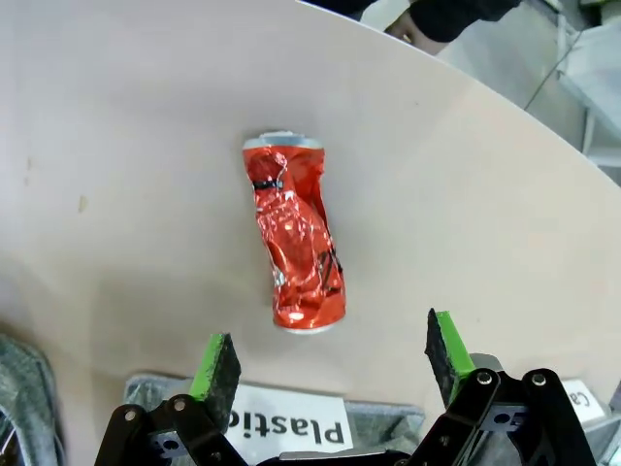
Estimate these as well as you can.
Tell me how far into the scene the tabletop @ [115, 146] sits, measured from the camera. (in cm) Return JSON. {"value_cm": 21.5}
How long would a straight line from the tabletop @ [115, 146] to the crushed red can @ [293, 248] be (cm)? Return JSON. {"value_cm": 14.4}
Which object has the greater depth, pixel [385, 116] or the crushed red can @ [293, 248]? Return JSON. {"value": "pixel [385, 116]"}
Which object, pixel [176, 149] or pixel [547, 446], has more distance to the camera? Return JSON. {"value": "pixel [176, 149]"}
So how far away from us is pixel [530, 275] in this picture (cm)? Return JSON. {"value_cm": 31.8}
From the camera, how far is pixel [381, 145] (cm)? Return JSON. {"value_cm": 25.8}
